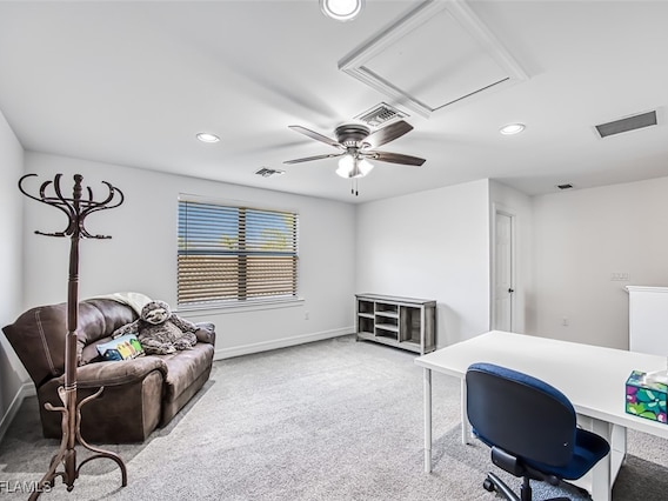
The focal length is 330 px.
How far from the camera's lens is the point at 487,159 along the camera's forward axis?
335cm

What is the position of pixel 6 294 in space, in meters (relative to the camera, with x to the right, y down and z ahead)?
(-2.60, 0.35, 2.75)

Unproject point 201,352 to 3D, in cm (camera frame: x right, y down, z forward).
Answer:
(-126, 98, 323)

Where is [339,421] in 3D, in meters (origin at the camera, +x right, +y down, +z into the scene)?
(0.05, 1.40, 2.72)

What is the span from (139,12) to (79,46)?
493 millimetres

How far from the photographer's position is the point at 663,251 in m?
3.91

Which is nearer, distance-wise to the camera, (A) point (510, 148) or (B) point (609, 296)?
(A) point (510, 148)

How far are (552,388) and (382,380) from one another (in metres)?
2.53

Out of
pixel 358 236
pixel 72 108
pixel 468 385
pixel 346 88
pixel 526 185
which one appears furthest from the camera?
pixel 358 236

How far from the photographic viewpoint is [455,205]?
14.9 ft

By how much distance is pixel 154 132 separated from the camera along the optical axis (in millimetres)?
2761

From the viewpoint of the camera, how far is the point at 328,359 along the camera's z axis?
14.6 ft

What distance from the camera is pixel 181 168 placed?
387 cm

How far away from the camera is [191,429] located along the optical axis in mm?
2624

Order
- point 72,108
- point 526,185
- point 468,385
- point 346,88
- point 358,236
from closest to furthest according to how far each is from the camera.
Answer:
point 468,385 < point 346,88 < point 72,108 < point 526,185 < point 358,236

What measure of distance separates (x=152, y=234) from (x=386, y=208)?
344 cm

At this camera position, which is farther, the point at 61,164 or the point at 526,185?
the point at 526,185

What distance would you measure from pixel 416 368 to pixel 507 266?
2.06 m

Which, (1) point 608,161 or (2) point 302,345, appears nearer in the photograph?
(1) point 608,161

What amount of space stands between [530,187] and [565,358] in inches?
131

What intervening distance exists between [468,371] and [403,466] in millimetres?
976

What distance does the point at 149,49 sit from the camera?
5.48 ft

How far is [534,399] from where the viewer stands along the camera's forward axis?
1.31 metres
